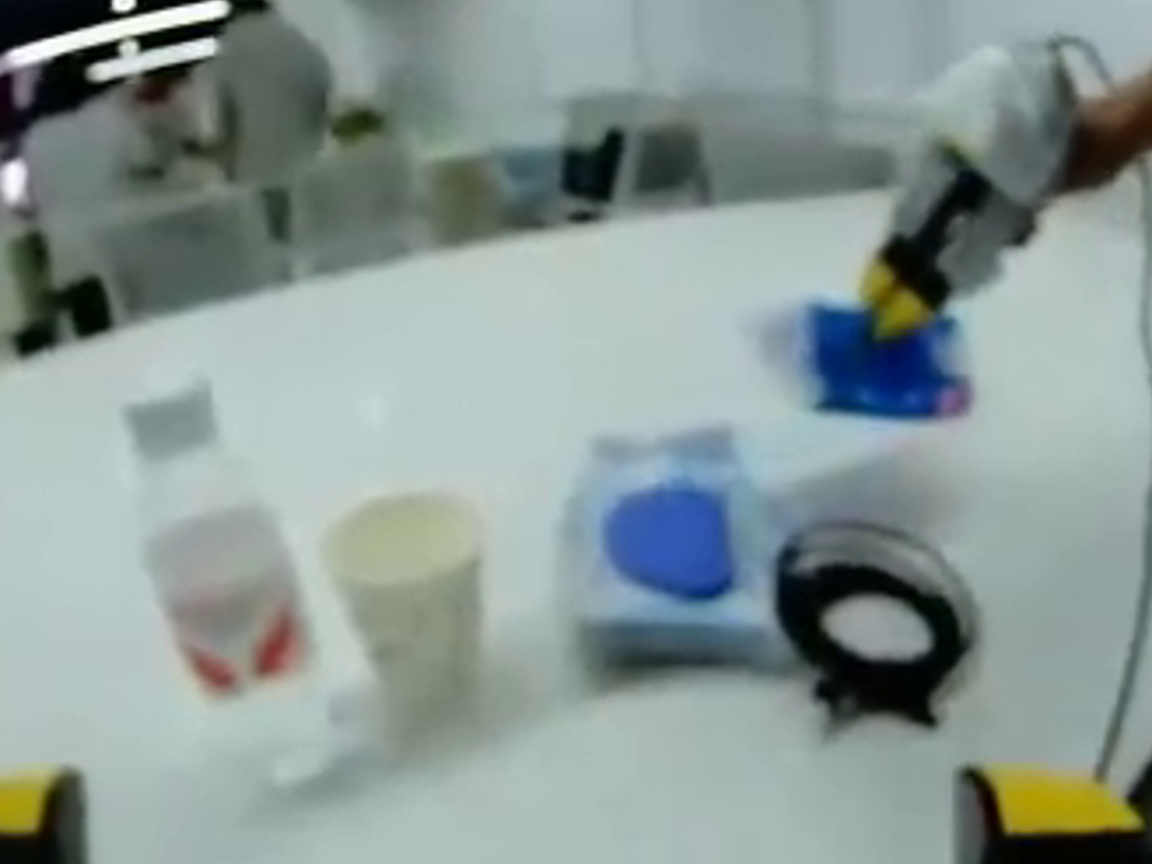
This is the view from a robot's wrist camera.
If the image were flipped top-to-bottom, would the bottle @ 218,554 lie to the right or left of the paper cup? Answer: Left.
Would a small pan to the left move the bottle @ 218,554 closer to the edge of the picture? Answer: No.
